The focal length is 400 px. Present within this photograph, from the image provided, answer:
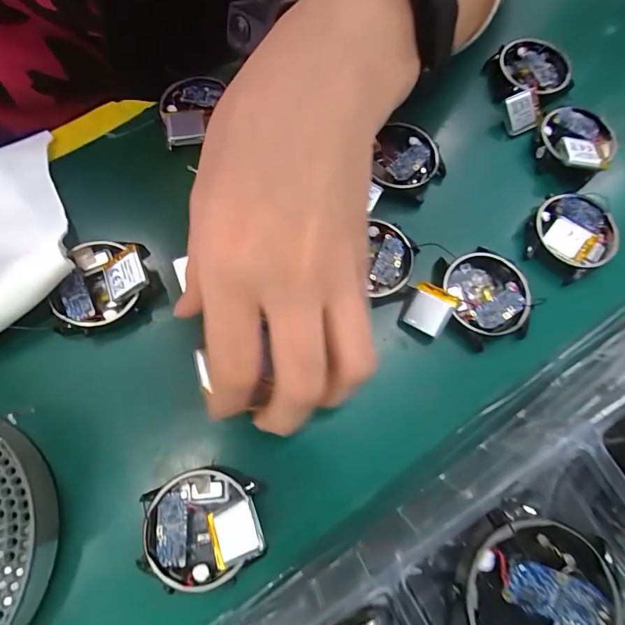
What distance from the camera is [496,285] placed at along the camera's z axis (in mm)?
215

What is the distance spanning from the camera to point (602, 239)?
0.22 metres

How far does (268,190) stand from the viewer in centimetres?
13.2

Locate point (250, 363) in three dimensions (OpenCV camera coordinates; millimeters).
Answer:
(-22, 18, 140)

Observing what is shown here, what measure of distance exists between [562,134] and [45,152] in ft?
0.98

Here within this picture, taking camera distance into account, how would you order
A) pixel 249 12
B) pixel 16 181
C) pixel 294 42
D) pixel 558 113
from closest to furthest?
pixel 294 42
pixel 249 12
pixel 16 181
pixel 558 113

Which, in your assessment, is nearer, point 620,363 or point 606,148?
point 620,363

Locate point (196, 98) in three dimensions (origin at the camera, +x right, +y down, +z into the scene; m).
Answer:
(-0.069, -0.128, 0.236)

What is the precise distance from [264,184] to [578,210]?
18.9cm

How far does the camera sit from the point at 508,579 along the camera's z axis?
112 mm

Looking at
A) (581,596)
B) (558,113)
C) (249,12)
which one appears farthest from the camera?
(558,113)

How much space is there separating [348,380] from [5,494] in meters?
0.15

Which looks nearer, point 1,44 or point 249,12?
point 249,12

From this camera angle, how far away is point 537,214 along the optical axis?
0.724 feet

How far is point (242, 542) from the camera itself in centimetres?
15.8

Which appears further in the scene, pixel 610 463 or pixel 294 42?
pixel 294 42

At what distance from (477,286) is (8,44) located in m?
0.29

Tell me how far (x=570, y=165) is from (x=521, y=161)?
0.647 ft

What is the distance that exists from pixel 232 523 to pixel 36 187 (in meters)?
0.20

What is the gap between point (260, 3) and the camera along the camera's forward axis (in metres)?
0.17

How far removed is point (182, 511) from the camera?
16.9cm

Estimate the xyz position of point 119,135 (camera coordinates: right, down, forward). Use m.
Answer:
(-0.113, -0.104, 0.232)

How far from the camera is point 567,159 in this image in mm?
227
